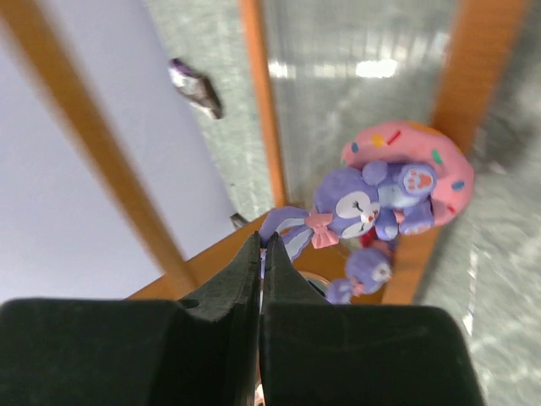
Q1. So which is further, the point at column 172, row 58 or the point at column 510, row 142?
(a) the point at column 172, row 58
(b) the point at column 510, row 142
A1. a

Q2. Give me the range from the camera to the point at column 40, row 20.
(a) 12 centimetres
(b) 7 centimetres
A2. b

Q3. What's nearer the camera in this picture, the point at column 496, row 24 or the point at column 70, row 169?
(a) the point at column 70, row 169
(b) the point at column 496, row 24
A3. b

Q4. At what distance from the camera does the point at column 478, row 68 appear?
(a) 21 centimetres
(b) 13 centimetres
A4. b

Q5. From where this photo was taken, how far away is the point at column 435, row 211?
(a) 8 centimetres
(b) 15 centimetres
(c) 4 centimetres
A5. b

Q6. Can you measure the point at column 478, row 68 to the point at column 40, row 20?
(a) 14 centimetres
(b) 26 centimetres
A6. a

